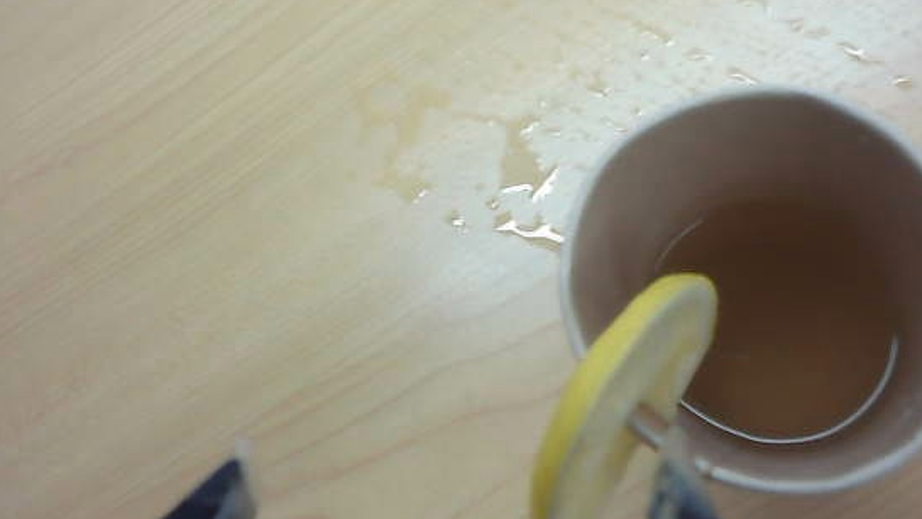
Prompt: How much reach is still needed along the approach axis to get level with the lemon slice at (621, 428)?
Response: 3.3 cm along the approach axis.

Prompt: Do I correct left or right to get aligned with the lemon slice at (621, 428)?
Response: The answer is right.

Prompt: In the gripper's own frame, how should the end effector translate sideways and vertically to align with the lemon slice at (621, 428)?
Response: Shift 2.7 cm right and 2.4 cm down.

